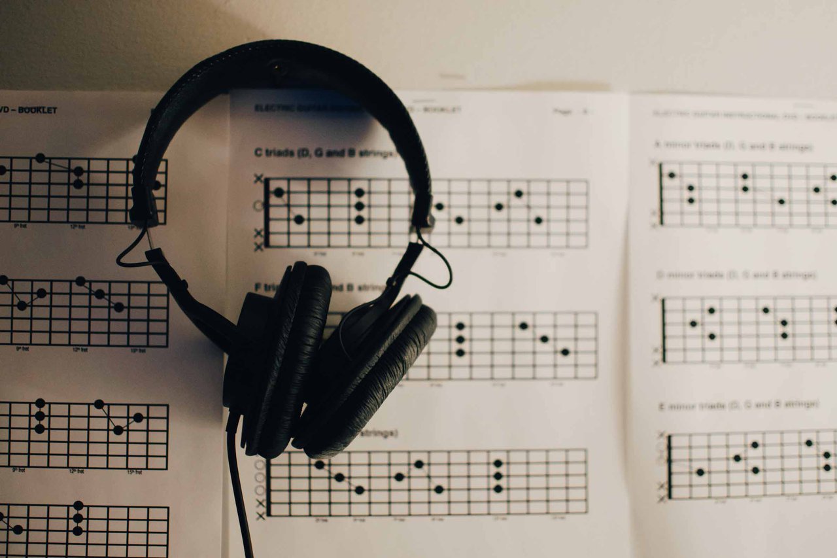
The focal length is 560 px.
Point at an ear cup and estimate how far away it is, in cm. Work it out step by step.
Location: (367, 382)
Endpoints: (308, 454), (429, 308)
Apparent span = sqrt((429 - 308)^2 + (454 - 308)^2) = 190 px
True span: about 9.5 cm
Depth = focal length * true span / apparent span = 560 * 9.5 / 190 = 28.0 cm
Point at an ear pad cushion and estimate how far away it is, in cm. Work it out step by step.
Location: (296, 361)
Endpoints: (269, 456), (322, 267)
Apparent span = sqrt((322 - 269)^2 + (456 - 267)^2) = 196 px
True span: about 9.9 cm
Depth = focal length * true span / apparent span = 560 * 9.9 / 196 = 28.3 cm
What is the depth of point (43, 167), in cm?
35.9
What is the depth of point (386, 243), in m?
0.37
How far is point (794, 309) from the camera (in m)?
0.38
